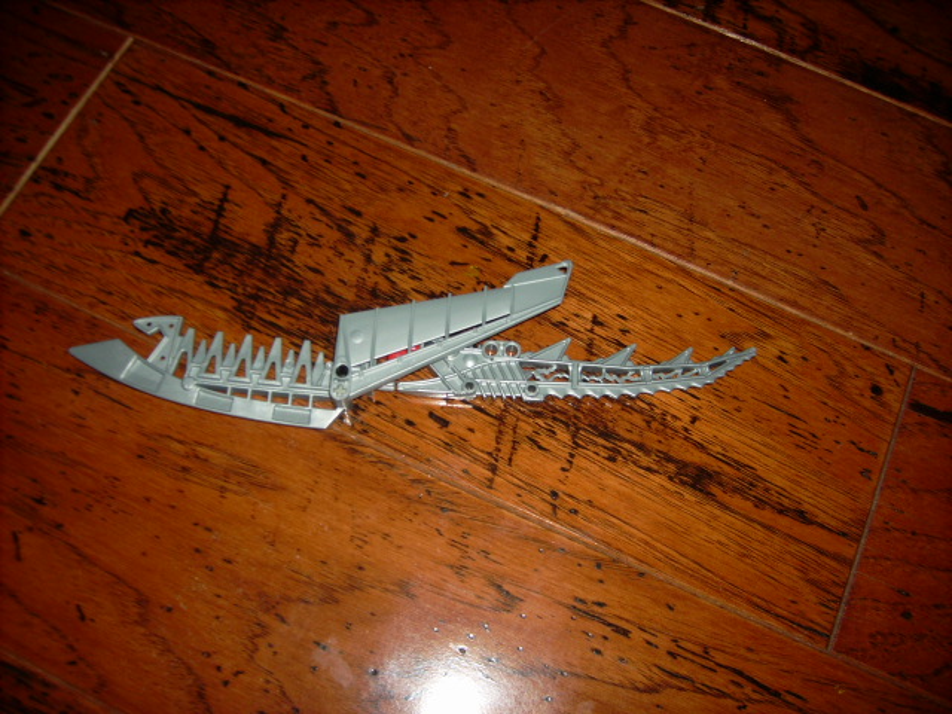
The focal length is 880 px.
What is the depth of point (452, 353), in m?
0.33
